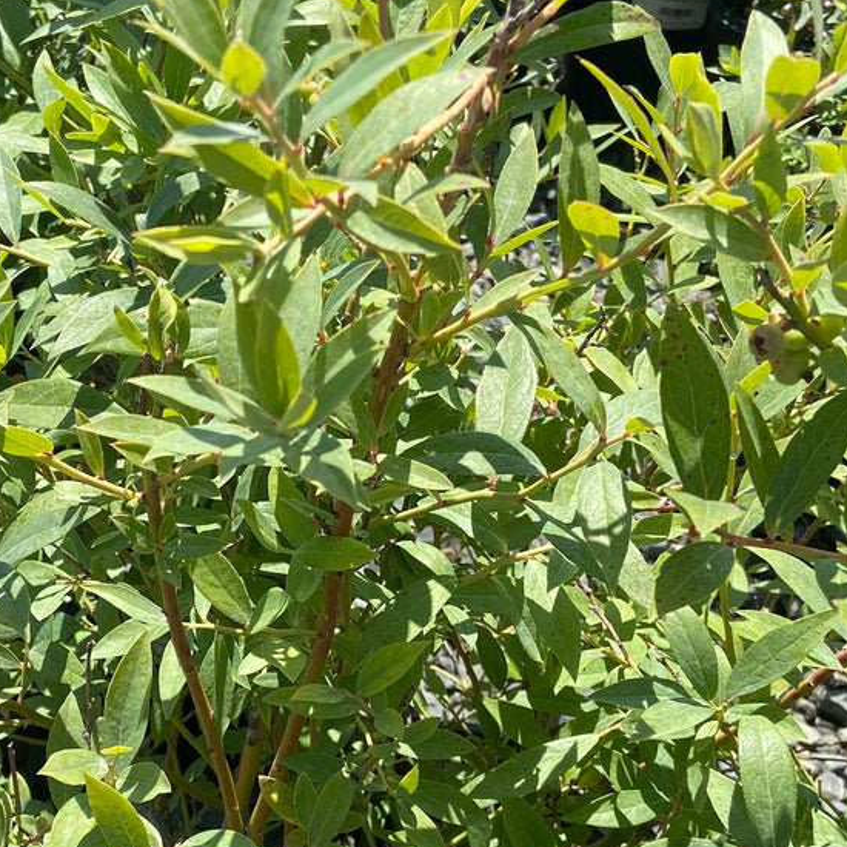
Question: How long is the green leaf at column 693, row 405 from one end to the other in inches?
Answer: 3.1 inches

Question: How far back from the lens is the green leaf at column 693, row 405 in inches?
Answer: 36.9 inches

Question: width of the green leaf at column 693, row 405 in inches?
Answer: 1.1 inches

